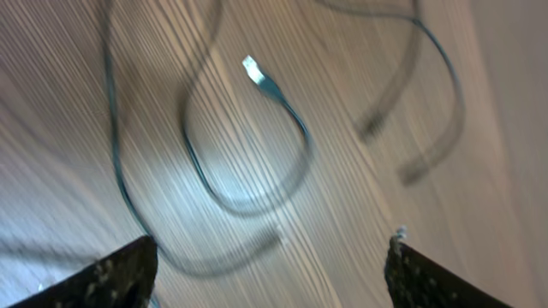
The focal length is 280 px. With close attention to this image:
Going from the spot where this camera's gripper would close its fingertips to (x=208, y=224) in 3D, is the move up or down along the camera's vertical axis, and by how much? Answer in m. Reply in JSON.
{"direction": "down", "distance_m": 0.040}

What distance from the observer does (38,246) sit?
9.39 inches

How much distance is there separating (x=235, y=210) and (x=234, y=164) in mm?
49

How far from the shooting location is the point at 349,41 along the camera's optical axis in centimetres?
33.1

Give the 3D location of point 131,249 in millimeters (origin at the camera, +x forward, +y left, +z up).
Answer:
(80, 42, -27)

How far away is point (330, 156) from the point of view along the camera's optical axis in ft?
1.107

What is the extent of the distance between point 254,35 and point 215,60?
5.0cm

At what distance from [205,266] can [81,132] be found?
17.7 cm

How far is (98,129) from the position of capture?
0.806ft

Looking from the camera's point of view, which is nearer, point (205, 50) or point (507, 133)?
point (205, 50)

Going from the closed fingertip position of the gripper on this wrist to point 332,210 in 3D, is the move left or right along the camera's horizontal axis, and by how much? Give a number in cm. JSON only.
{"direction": "right", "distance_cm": 7.3}

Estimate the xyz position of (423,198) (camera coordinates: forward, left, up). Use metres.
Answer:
(0.404, -0.217, -0.065)

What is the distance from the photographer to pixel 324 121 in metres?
0.329

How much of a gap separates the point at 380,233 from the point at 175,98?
1.021 ft

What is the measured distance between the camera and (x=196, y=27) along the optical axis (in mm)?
267

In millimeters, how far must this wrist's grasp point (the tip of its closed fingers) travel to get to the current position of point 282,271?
257

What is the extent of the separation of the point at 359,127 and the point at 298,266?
0.612 feet

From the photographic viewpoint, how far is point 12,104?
0.222 meters

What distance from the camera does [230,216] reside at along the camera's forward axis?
0.981 ft

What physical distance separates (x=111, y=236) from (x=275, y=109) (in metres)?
0.204

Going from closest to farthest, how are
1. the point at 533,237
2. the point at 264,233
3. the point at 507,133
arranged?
1. the point at 264,233
2. the point at 507,133
3. the point at 533,237

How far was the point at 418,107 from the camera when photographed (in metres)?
0.382

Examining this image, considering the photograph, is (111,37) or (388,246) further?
(388,246)

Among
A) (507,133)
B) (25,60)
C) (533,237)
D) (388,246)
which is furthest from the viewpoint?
(533,237)

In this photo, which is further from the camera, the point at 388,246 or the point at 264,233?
the point at 388,246

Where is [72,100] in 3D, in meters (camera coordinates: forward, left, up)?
(0.236, 0.174, 0.046)

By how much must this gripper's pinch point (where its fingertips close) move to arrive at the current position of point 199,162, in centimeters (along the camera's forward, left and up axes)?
(18.5, 7.5, 2.6)
